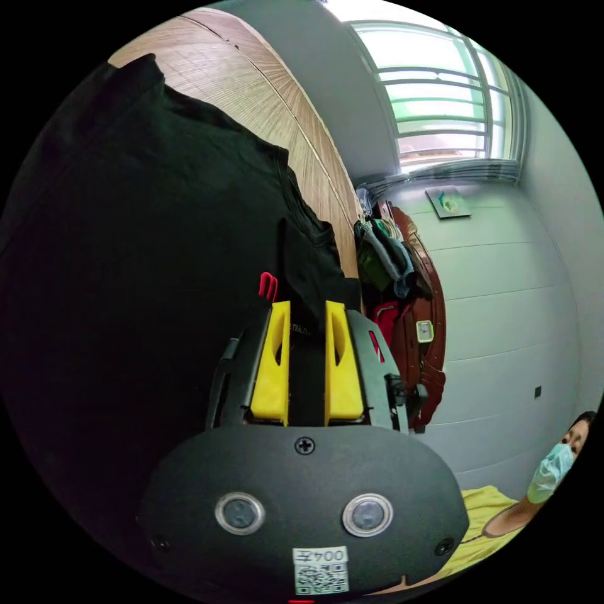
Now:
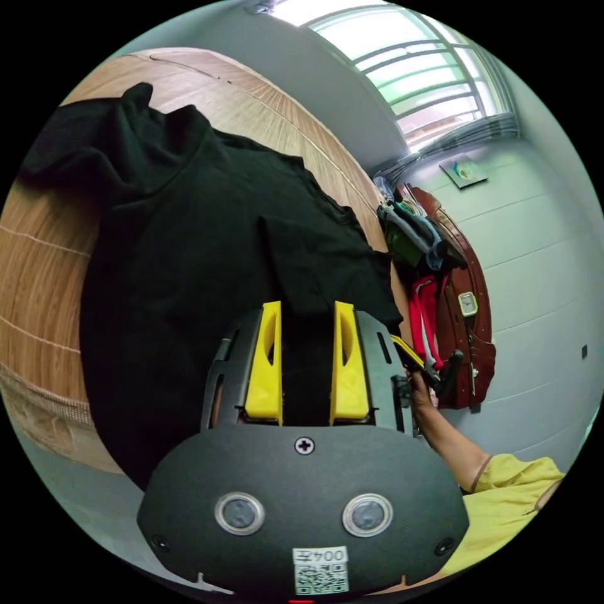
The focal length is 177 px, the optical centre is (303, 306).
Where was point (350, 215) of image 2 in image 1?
[329, 234]
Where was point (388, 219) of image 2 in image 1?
[365, 238]
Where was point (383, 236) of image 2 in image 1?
[356, 255]
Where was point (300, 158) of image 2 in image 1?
[285, 152]
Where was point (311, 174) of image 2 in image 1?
[293, 175]
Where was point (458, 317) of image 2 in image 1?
[413, 343]
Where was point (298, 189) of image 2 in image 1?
[270, 196]
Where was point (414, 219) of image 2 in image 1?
[390, 242]
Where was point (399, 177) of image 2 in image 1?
[382, 193]
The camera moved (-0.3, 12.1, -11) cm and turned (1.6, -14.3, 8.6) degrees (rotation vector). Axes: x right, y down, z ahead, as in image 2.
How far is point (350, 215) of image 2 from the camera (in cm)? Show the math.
Same point in image 1: (329, 234)
Lens distortion: too large to triangulate
Depth by eye ≈ 64.0 cm
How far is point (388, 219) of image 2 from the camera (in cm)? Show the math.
Same point in image 1: (365, 238)
Lens distortion: too large to triangulate
Depth by eye ≈ 109.6 cm
